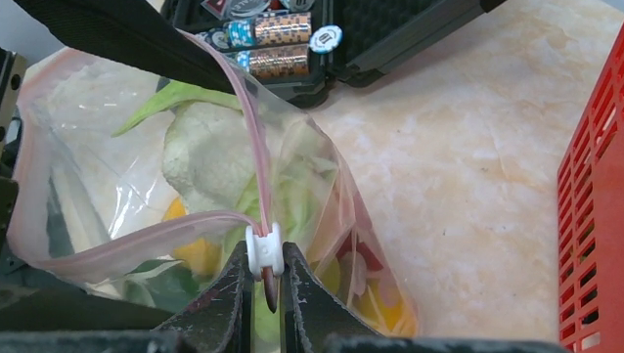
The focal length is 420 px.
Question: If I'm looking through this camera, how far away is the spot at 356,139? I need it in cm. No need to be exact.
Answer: 50 centimeters.

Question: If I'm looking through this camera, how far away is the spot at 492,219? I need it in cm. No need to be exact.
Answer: 43 centimeters.

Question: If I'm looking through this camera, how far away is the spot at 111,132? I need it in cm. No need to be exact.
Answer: 21 centimeters.

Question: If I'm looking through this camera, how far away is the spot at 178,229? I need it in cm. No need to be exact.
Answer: 16 centimeters.

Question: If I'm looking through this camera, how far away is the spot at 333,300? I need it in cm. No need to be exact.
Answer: 9 centimeters.

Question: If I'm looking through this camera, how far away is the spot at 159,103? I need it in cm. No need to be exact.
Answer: 20 centimeters.

